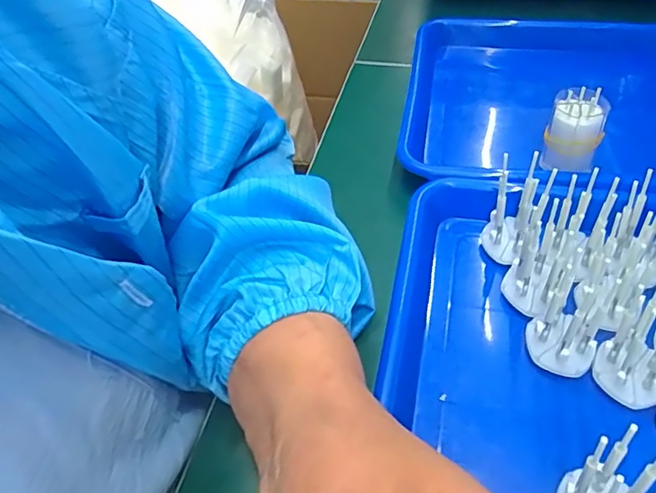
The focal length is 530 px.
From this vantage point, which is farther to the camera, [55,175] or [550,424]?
[550,424]

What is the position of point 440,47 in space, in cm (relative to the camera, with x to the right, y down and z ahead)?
(12.4, -21.8, 55.2)

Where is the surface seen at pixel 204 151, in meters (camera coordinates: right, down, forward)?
(-0.068, -0.054, 0.305)

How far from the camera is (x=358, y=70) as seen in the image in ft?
1.842

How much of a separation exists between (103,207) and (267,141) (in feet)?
0.406

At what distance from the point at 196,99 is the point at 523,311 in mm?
231

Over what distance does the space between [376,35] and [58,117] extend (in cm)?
61.8

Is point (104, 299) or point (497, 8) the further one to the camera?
point (497, 8)

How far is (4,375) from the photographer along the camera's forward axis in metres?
0.199

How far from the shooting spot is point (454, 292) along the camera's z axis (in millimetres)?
344

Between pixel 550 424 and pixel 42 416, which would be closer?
pixel 42 416

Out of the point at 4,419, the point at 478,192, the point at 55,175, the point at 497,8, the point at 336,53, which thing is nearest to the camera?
the point at 4,419

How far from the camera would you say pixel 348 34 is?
76.2 centimetres

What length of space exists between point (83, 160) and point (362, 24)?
24.32 inches

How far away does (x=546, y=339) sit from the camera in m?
0.297

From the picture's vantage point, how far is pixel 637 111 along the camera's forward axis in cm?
53.9

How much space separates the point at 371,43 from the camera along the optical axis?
0.739 meters

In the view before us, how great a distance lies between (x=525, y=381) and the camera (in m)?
0.300

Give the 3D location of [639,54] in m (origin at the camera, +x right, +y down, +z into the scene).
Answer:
(0.326, -0.199, 0.499)

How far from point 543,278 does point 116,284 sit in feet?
0.800

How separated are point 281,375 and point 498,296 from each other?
171mm

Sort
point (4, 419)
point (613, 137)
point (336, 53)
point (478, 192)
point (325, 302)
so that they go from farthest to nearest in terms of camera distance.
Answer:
point (336, 53), point (613, 137), point (478, 192), point (325, 302), point (4, 419)

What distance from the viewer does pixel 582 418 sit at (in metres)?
0.281
